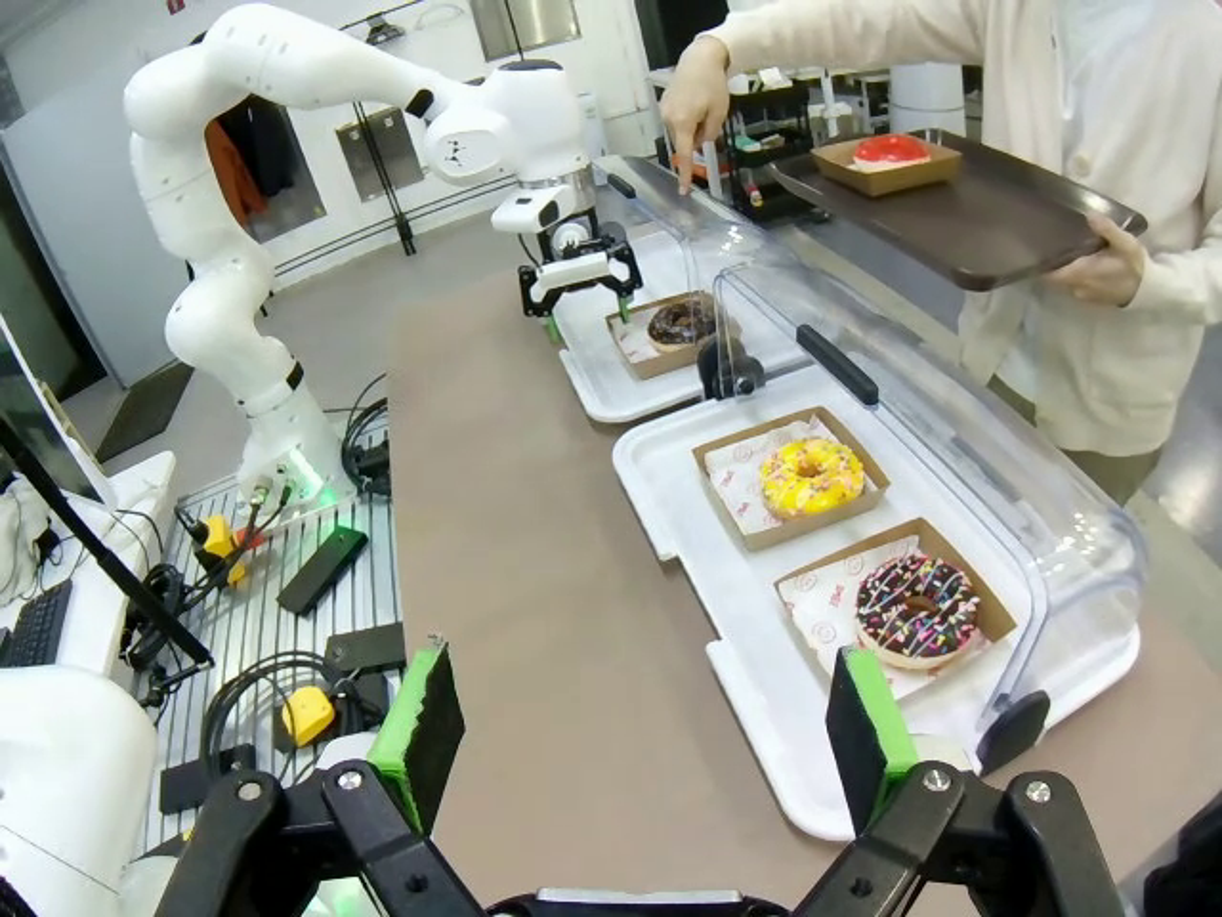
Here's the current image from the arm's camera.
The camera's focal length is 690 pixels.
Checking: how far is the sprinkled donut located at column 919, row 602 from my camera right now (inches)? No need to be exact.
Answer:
About 18in.
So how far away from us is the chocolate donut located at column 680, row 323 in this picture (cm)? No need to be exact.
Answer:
85cm.
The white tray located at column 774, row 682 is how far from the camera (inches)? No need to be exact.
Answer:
Looks like 19in.
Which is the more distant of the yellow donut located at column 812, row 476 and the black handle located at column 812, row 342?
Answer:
The yellow donut.
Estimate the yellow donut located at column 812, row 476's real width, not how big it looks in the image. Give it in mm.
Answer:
My estimate is 92mm.
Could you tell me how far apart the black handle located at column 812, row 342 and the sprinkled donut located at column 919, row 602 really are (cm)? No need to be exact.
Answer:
20cm
